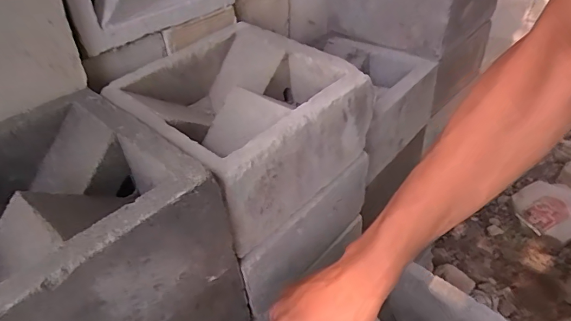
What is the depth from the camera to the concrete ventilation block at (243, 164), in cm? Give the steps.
Edge pixels: (130, 72), (269, 237)
Actual size across the view ~ 22.1 cm
Apparent size = sqrt((269 - 130)**2 + (237 - 72)**2) = 216 px
Focal length ~ 410 px
Depth = focal length * actual size / apparent size = 410 * 22.1 / 216 = 41.9 cm
